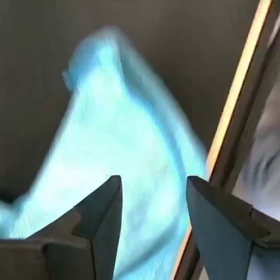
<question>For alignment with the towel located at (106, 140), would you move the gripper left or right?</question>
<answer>left</answer>
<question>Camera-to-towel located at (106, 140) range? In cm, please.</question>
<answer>17.6 cm</answer>
